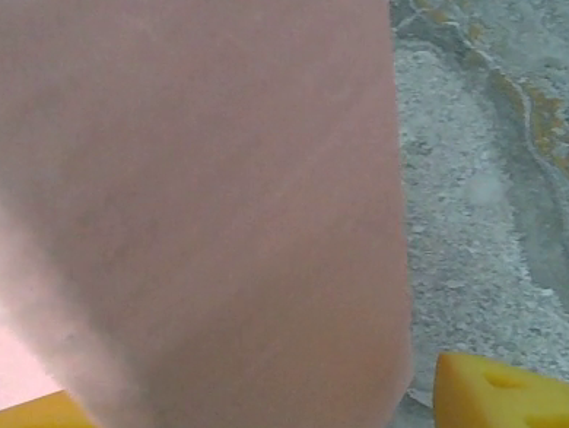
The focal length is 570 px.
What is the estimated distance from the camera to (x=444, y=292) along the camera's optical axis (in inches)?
7.81

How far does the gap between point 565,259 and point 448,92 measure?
0.072 m

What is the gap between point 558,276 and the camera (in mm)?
186

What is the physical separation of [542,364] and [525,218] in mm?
48

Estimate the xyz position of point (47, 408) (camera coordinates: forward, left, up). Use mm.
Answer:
(78, 31, -25)

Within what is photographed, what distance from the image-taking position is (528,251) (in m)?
0.190

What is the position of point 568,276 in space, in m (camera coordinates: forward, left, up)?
(0.185, -0.093, -0.020)

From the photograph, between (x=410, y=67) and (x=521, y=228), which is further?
(x=410, y=67)

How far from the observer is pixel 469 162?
202mm

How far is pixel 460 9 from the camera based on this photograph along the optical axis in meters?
0.212

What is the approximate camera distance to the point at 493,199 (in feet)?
0.646

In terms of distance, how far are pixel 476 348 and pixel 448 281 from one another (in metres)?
0.024

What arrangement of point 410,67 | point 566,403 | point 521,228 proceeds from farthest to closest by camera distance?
point 410,67, point 521,228, point 566,403

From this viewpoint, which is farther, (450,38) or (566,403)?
(450,38)

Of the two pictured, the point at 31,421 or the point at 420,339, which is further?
the point at 420,339

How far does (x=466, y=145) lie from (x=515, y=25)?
1.93 inches

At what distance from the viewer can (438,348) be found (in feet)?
0.645

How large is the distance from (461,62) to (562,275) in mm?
84

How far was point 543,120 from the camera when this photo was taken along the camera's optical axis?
0.195 m

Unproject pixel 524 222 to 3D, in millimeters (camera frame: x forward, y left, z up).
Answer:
(192, -82, -3)

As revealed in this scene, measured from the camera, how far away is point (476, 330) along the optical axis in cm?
19.3

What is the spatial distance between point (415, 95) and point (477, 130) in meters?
0.027

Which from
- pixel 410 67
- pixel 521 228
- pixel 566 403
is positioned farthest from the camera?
pixel 410 67
